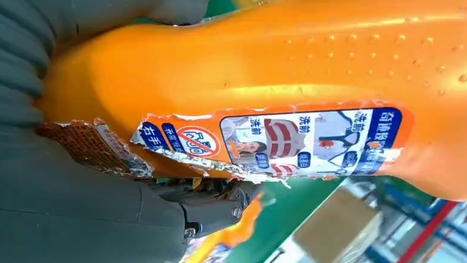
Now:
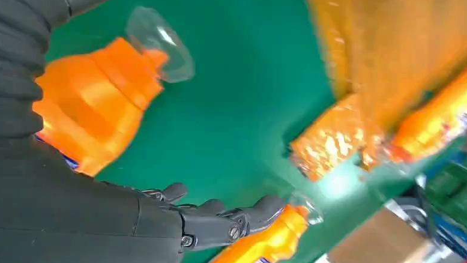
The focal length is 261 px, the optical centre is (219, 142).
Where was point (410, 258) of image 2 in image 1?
[365, 229]
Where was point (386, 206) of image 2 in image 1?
[342, 185]
